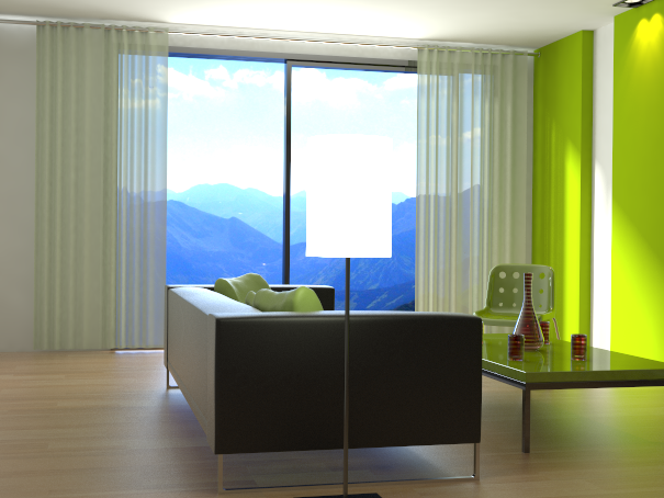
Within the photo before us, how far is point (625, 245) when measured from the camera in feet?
23.6

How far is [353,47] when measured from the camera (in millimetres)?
8329

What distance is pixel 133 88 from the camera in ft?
25.5

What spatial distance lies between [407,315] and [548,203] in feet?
16.8

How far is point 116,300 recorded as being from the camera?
7.79 meters

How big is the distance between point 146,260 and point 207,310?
4.02 m

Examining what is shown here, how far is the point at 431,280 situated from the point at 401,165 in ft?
20.6

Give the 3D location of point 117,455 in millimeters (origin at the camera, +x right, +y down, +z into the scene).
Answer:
(-886, 857, 4046)

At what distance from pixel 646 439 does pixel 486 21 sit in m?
4.11

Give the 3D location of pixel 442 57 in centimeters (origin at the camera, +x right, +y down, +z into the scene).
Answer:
(96, -166, 840)

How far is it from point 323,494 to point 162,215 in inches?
185

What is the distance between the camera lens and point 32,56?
25.3ft

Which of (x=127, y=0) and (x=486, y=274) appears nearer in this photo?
(x=127, y=0)

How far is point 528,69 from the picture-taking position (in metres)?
8.72

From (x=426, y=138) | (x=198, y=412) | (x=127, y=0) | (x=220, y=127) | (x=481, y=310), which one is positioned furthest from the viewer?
(x=220, y=127)

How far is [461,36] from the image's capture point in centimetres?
818

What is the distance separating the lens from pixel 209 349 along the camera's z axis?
3.62 m

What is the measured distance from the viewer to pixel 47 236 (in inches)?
300

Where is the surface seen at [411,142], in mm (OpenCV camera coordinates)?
(1174, -1590, 14435)

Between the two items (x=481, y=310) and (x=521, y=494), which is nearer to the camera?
(x=521, y=494)

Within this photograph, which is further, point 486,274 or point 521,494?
point 486,274

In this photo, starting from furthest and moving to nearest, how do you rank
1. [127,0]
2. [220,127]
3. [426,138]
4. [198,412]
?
[220,127] → [426,138] → [127,0] → [198,412]

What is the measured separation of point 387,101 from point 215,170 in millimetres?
2753
